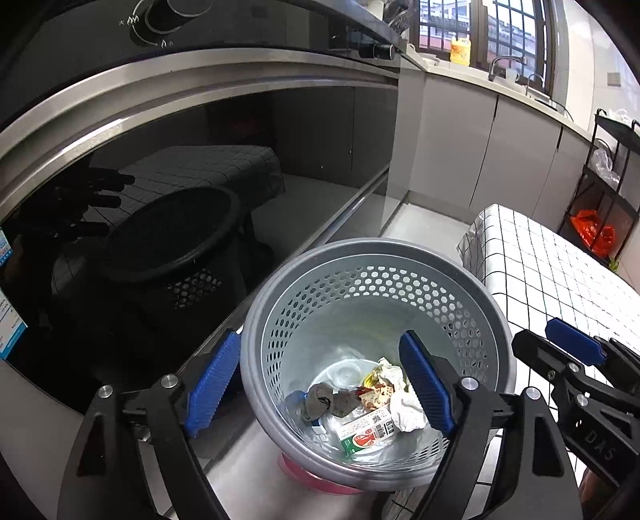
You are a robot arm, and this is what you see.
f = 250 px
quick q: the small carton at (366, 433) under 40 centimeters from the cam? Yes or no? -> Yes.
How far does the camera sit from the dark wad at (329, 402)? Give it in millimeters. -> 329 millimeters.
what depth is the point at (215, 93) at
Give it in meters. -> 0.158 meters.
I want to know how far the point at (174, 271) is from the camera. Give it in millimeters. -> 208 millimeters.
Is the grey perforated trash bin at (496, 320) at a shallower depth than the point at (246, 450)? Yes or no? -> Yes.
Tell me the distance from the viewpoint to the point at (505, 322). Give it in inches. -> 7.8 inches.
